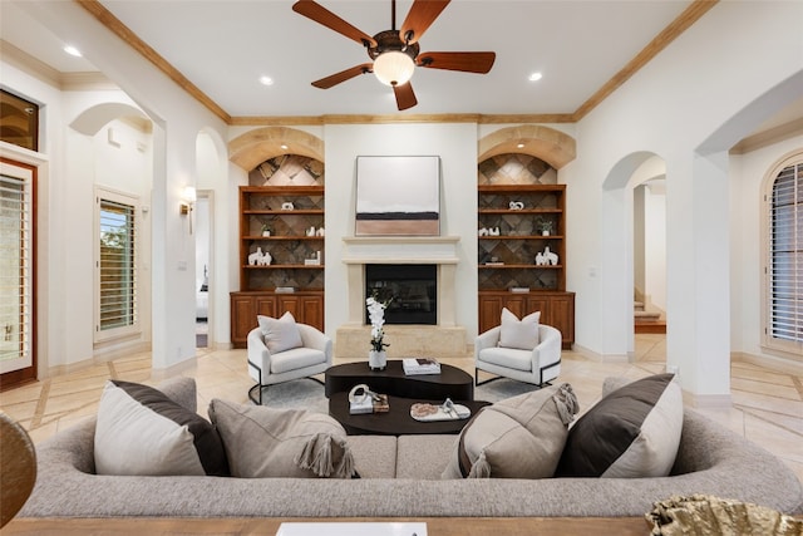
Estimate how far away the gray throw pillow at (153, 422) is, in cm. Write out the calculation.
Endpoints: (93, 445), (223, 445)
True size ≈ 38.8 cm
Apparent size = 223 − 93 = 130 px
Focal length ≈ 380 px
Depth = focal length × true size / apparent size = 380 × 38.8 / 130 = 113.4 cm
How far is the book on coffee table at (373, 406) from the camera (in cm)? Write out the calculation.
Endpoints: (349, 406), (388, 403)
True size ≈ 26.2 cm
Apparent size = √((388 − 349)² + (406 − 403)²) = 39 px
Depth = focal length × true size / apparent size = 380 × 26.2 / 39 = 255.3 cm
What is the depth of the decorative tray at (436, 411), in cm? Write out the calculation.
Endpoints: (409, 413), (469, 408)
True size ≈ 38.1 cm
Apparent size = √((469 − 409)² + (413 − 408)²) = 60 px
Depth = focal length × true size / apparent size = 380 × 38.1 / 60 = 241.3 cm
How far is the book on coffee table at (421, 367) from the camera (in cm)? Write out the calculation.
Endpoints: (402, 366), (440, 365)
True size ≈ 34.8 cm
Apparent size = √((440 − 402)² + (366 − 365)²) = 38 px
Depth = focal length × true size / apparent size = 380 × 34.8 / 38 = 348.0 cm
